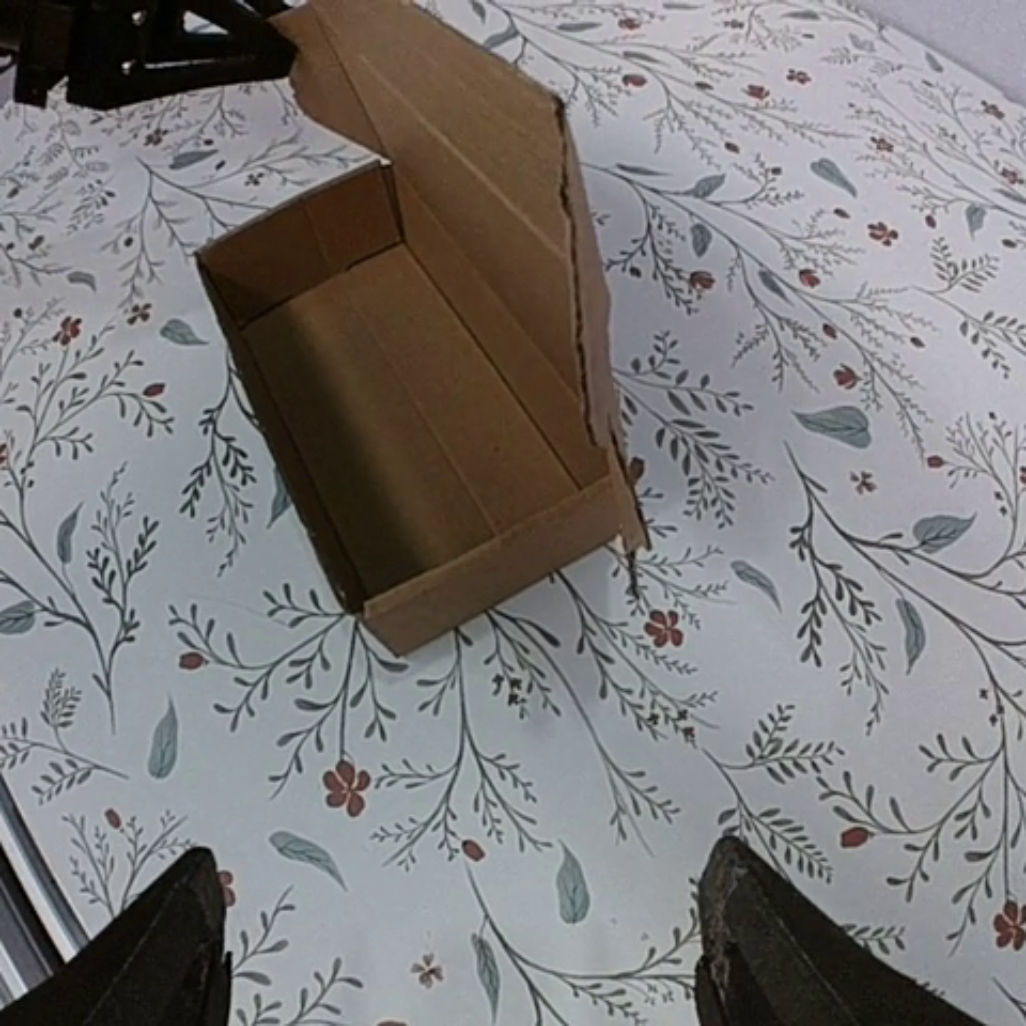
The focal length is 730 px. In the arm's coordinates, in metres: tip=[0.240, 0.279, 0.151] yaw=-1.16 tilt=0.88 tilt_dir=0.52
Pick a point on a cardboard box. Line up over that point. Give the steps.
Cardboard box: at (413, 311)
Spot straight below the gripper: (519, 851)
Error right in the picture ≈ -0.033 m
Error up in the picture ≈ 0.220 m
Picture right, in the arm's axes = (cos(yaw), sin(yaw)) = (cos(-1.16), sin(-1.16)) = (0.399, -0.917)
Picture up, in the arm's axes = (-sin(yaw), cos(yaw)) = (0.917, 0.399)
Move = error right × picture right + error up × picture up = -0.033 × (0.399, -0.917) + 0.220 × (0.917, 0.399) = (0.189, 0.118) m
New position = tip + move = (0.240, 0.279) + (0.189, 0.118) = (0.429, 0.397) m
Distance to move = √(0.189² + 0.118²) = 0.223 m
Lined up before moving (within 0.02 m)? 0.223 ≥ 0.02, so no
